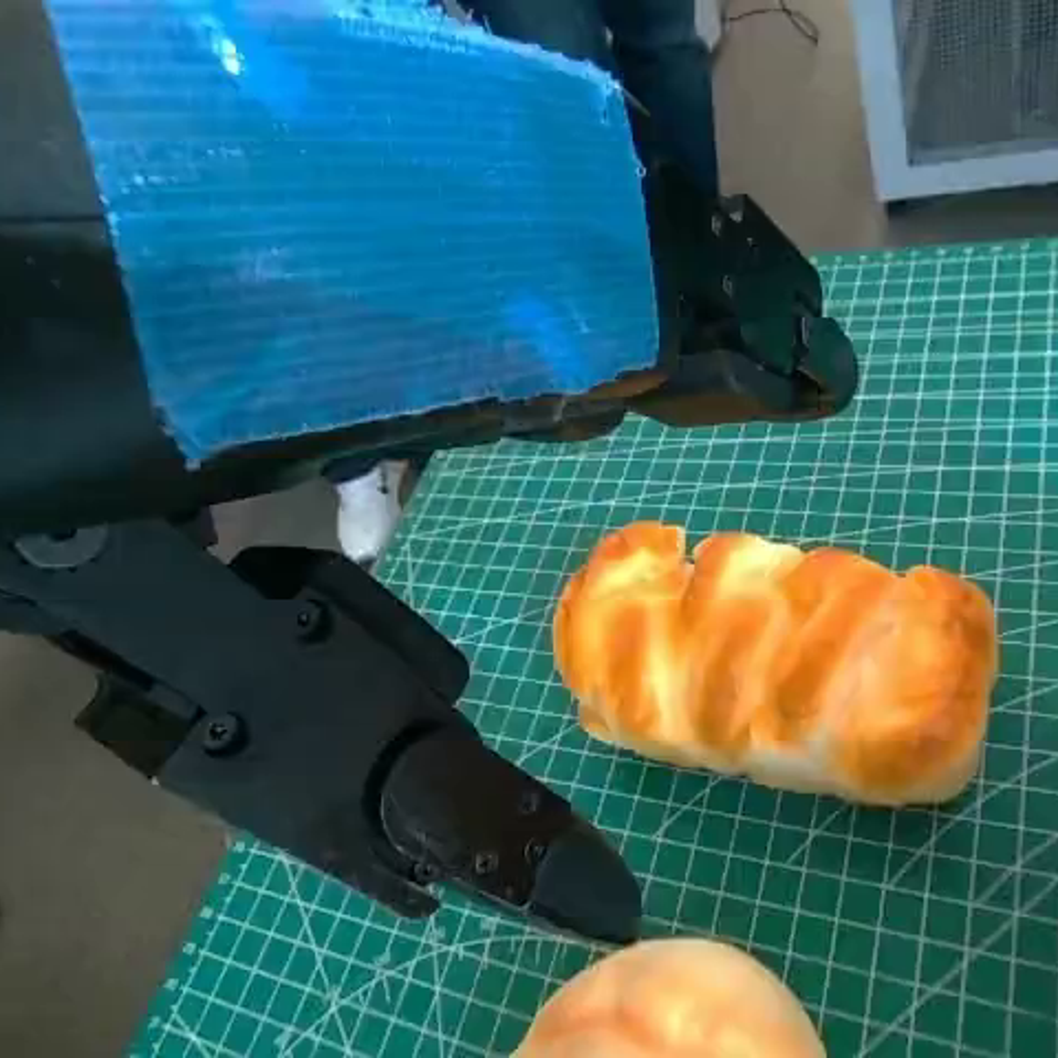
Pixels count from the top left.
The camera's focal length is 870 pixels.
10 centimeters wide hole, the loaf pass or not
yes
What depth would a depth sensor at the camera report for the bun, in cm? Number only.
16.3
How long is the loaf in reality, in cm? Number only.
10.6
